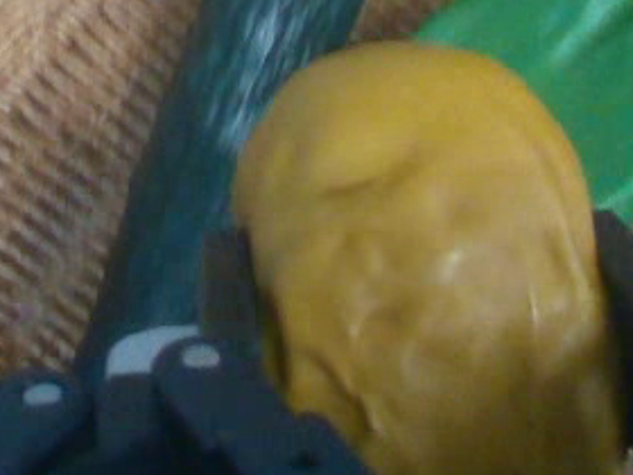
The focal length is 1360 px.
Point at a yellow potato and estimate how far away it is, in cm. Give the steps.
Location: (414, 204)
Endpoints: (267, 307), (592, 253)
Span in pixels = sqrt((592 - 267)^2 + (307 - 253)^2) = 329 px
Real span ≈ 3.8 cm
Distance = focal length * real span / span in pixels = 1360 * 3.8 / 329 = 15.7 cm
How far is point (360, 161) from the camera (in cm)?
16.3
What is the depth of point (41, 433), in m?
0.12
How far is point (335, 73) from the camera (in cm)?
17.8
